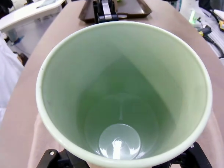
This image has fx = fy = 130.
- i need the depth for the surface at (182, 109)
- 0.097 meters
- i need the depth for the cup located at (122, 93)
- 0.157 meters
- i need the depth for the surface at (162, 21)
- 0.445 meters
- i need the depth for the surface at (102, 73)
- 0.135 meters
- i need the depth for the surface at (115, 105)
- 0.166 meters
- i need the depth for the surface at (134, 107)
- 0.163 meters
